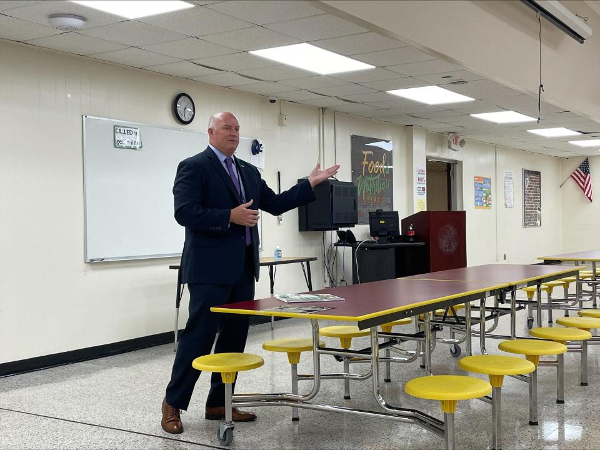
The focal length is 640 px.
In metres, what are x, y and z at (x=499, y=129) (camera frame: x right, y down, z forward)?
(3.07, -1.48, 9.91)

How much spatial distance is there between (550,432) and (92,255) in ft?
12.1

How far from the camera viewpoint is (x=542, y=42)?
6770mm

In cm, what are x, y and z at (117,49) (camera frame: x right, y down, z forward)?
(-142, -137, 502)

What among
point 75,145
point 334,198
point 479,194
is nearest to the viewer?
point 75,145

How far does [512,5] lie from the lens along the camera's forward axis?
20.4ft

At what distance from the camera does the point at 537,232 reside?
14227 millimetres

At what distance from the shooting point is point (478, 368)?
9.33ft

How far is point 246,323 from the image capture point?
3330 millimetres

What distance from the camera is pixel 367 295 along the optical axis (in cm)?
320

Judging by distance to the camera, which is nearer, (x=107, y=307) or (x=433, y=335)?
(x=433, y=335)

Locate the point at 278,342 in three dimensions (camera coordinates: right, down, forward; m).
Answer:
(-0.11, 0.62, 3.39)

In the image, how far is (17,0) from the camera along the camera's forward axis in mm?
3914

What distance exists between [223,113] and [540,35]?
4712 mm

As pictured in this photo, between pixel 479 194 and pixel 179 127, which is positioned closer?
pixel 179 127

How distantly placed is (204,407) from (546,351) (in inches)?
73.5

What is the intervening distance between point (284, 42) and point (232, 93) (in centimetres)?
182

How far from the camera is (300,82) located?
20.8 feet

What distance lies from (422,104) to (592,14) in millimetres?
2113

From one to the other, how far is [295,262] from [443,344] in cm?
180

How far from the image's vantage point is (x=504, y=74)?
20.5 feet

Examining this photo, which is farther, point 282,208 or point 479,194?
point 479,194

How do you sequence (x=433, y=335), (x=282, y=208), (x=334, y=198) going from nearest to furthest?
(x=282, y=208)
(x=433, y=335)
(x=334, y=198)
